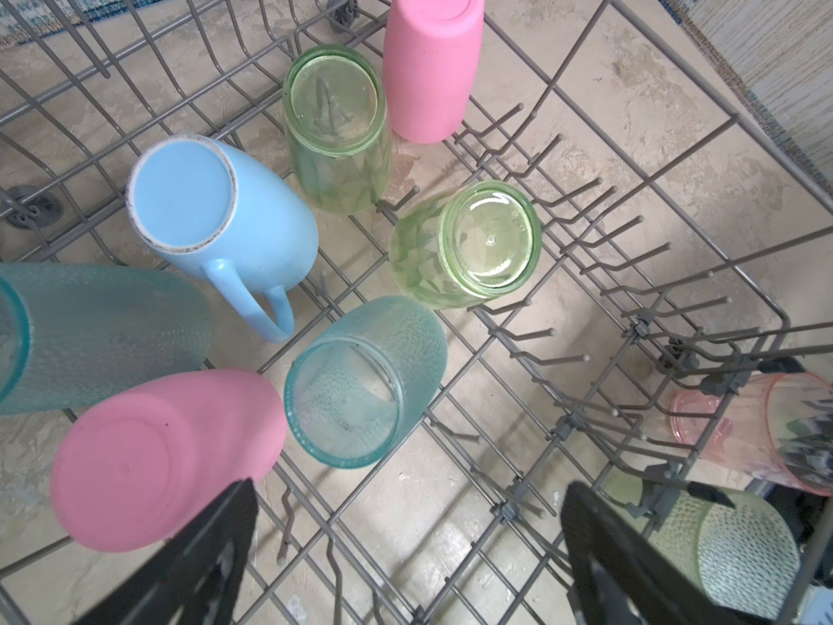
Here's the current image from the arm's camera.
**Question:** Scanning the image column by column from right to left, which do you reach first, the pink-orange cup or the light-blue mug?
**Answer:** The pink-orange cup

**Question:** From the wrist camera's view, on which side of the gripper, left or right, could another object sit while sharing the light-blue mug's side?
**Answer:** Left

**Question:** To drag a selection box from the center of the pink-orange cup to the center of the light-blue mug in top-origin pixel coordinates, would the y displacement be positive or negative?
**Answer:** Negative

**Question:** With x growing to the right, is centre_x minus the pink-orange cup's x less than zero?
**Answer:** Yes

